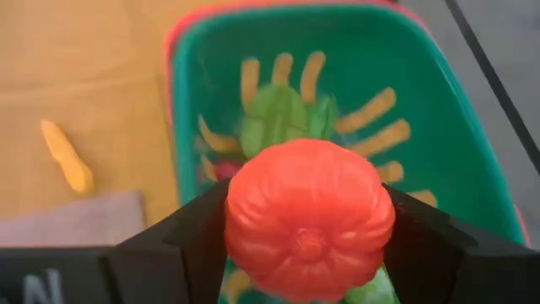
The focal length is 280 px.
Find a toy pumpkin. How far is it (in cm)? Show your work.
Pixel: (310, 214)
Endpoints: (226, 219), (393, 219)
Apparent size = 393 − 226 = 167 px
Actual size ≈ 5.0 cm
Depth = focal length × actual size / apparent size = 280 × 5.0 / 167 = 8.4 cm
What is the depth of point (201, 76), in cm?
16.7
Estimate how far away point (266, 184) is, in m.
0.084
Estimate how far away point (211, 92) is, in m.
0.192
